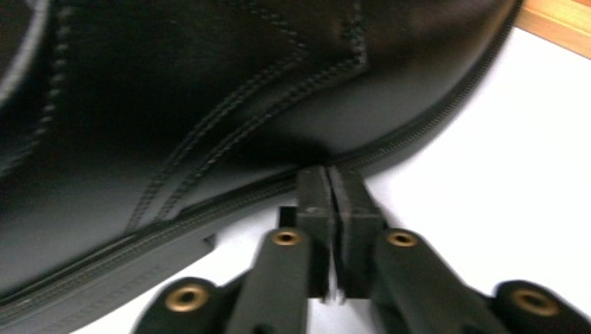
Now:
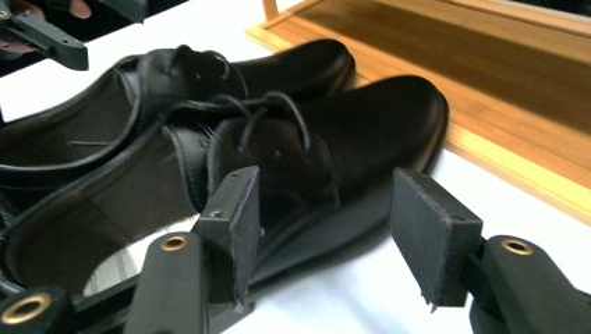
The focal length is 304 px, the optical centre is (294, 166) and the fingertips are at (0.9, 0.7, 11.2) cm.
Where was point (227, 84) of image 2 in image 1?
out of view
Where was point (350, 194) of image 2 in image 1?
[384, 58]
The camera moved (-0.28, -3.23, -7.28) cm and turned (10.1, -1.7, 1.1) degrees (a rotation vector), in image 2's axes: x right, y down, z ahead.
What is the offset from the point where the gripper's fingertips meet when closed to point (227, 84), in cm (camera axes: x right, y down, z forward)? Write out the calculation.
In image 1: out of view, so can't triangulate
Estimated depth ≈ 18.5 cm
Right of the camera = (x - centre x) × depth / focal length = (227 - 294) × 18.5 / 304 = -4.1 cm
Down from the camera = (y - centre y) × depth / focal length = (84 - 166) × 18.5 / 304 = -5.0 cm
Offset = (right, down, depth) - fingertips = (-4.1, -5.0, 18.5) - (0.9, 0.7, 11.2) = (-5.0, -5.7, 7.3) cm
Is that point where the fingertips would close? no
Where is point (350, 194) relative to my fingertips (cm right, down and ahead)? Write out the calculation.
In image 1: (384, 58)
Lens distortion: small
With the camera's turn undone = (384, 58) rotated by (-10.1, 1.7, -1.1) degrees = (388, 113)
Shift in y = 113 - 194 = -81 px
Pixels from centre = 113 - 166 = -53 px
Depth = (focal length × move down - pixels from centre × move ahead) / shift = (304 × (-3.23) - (-53) × (-7.28)) / (-81) = (-981.92 - 385.84) / (-81) = -1367.76 / (-81) = 16.9 cm
Right of the camera = (x - centre x) × depth / focal length = (350 - 294) × 16.9 / 304 = 3.1 cm
Down from the camera = (y - centre y) × depth / focal length = (194 - 166) × 16.9 / 304 = 1.6 cm
Offset = (right, down, depth) - fingertips = (3.1, 1.6, 16.9) - (0.9, 0.7, 11.2) = (2.2, 0.9, 5.7) cm
Is that point where the fingertips would close? no
